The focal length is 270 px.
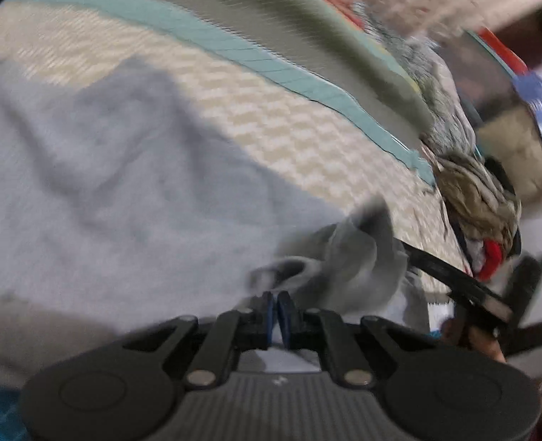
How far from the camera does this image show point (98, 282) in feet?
0.415

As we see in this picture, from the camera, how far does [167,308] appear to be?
0.146m

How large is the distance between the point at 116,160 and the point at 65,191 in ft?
0.124

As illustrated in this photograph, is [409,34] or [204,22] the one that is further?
[409,34]

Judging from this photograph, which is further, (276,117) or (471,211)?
(471,211)

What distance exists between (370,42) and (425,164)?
1.117ft

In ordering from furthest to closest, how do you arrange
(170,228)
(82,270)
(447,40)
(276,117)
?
(447,40), (276,117), (170,228), (82,270)

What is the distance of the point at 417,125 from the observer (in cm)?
65.5

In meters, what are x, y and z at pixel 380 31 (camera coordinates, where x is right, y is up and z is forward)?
(0.420, 0.755, 0.787)

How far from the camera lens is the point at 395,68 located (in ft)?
1.846

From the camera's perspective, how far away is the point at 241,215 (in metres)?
0.199

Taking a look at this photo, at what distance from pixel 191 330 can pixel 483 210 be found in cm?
66.9

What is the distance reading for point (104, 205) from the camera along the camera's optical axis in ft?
0.456

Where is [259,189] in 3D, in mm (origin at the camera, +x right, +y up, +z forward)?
(-9, 25, 211)

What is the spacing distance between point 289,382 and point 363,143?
0.415m

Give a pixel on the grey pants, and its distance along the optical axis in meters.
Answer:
[130,204], 0.150 meters

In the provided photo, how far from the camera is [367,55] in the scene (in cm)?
49.5

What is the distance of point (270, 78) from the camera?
0.330m
